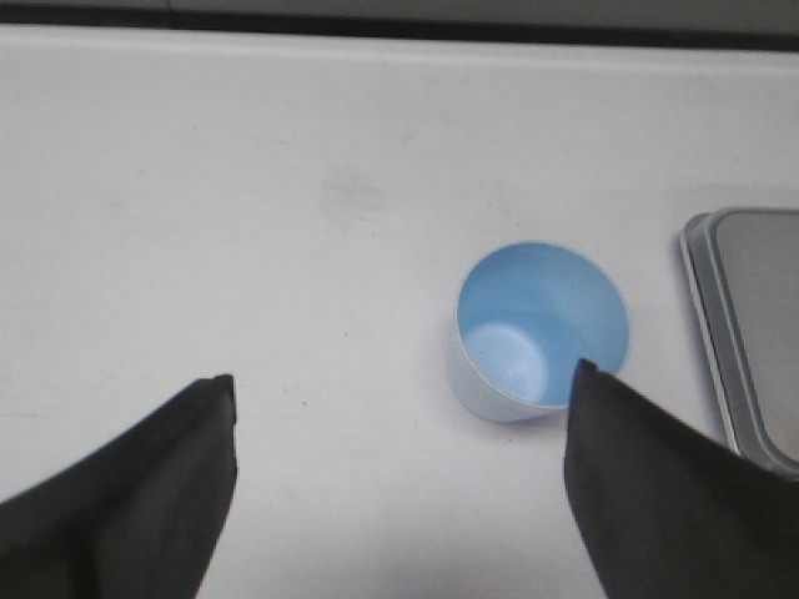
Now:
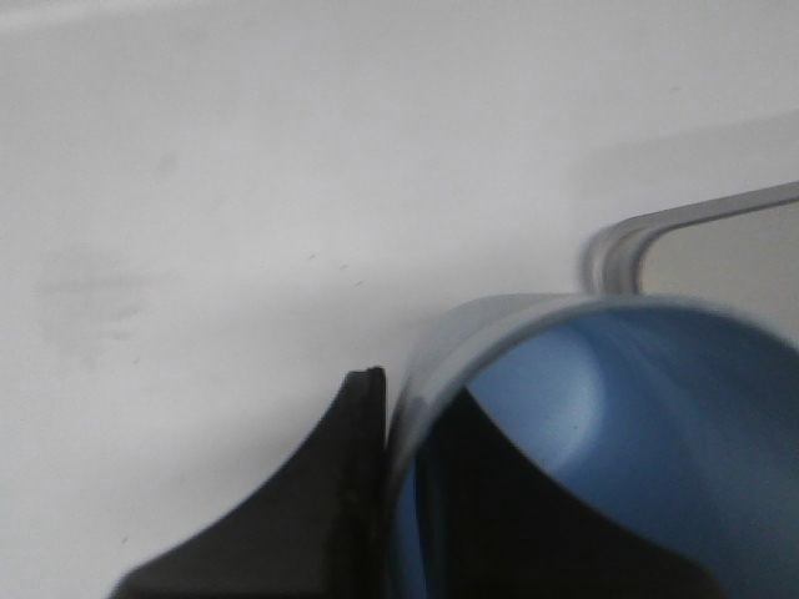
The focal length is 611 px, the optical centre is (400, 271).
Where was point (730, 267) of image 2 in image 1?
[775, 243]
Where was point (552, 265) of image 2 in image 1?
[649, 244]
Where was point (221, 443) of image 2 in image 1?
[414, 296]
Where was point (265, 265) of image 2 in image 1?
[459, 202]
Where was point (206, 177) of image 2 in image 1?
[432, 147]
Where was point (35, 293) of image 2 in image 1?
[320, 185]
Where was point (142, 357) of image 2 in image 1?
[375, 235]
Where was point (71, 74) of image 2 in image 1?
[366, 79]
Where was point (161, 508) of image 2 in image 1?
[369, 324]
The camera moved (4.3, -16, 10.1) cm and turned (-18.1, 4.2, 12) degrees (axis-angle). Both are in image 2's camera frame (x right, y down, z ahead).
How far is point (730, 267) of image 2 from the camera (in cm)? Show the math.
Match in image 1: (775, 243)
Lens distortion: small
Without the rotation = (775, 243) rotated by (18.1, -4.2, -12) degrees = (710, -32)
Disparity in y = -32 - 267 = -299 px
Pixels from centre = -32 - 271 = -303 px
Depth = (focal length * move down - pixels from centre * move ahead) / disparity = (611 * (-16) - (-303) * 10.1) / (-299) = (-9776 - (-3060.3)) / (-299) = -6715.7 / (-299) = 22.5 cm
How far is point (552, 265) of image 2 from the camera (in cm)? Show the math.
Match in image 1: (649, 244)
Lens distortion: small
Without the rotation = (649, 244) rotated by (18.1, -4.2, -12) degrees = (583, -5)
Disparity in y = -5 - 265 = -270 px
Pixels from centre = -5 - 271 = -276 px
Depth = (focal length * move down - pixels from centre * move ahead) / disparity = (611 * (-16) - (-276) * 10.1) / (-270) = (-9776 - (-2787.6)) / (-270) = -6988.4 / (-270) = 25.9 cm
